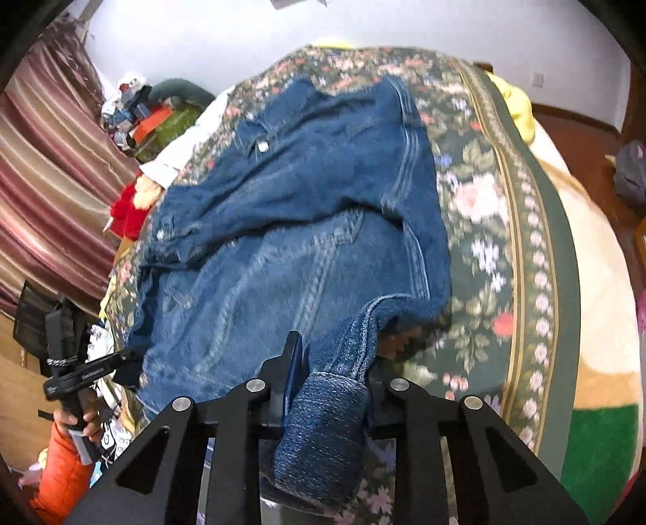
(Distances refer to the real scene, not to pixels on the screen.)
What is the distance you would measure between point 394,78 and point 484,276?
0.853 ft

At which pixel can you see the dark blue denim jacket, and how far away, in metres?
[307, 226], 0.243 metres

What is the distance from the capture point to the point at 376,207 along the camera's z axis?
21.3 centimetres

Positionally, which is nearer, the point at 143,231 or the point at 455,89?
the point at 455,89

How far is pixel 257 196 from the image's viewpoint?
0.281 meters

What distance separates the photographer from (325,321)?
6.62 inches

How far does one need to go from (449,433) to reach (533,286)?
0.142 metres

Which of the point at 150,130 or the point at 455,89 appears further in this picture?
the point at 150,130

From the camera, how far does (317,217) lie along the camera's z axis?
23.8cm

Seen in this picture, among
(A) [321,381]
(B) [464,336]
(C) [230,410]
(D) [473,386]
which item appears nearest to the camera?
(C) [230,410]

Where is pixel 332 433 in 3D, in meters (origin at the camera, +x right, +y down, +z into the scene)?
(0.002, 0.051, 0.068)

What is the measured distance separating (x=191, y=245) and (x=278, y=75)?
0.580m

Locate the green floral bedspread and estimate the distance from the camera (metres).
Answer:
(484,210), 0.185 metres

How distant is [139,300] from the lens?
0.345 m

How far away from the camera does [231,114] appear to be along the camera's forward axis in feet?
1.857

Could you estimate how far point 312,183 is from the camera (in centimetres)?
23.9

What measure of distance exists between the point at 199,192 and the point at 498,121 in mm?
525

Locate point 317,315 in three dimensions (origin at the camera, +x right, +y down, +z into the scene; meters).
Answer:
(-0.005, 0.029, 0.172)

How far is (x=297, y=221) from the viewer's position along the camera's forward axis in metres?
0.253
